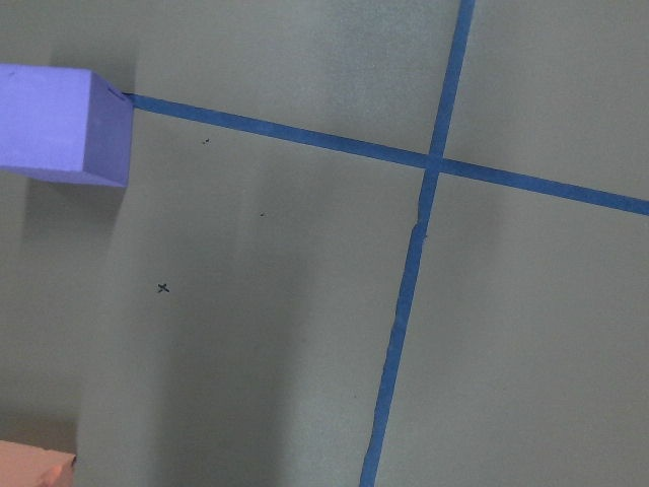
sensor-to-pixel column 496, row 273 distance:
0.327 m.
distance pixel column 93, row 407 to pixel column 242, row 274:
0.137 m.
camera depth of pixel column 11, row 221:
0.326 m.
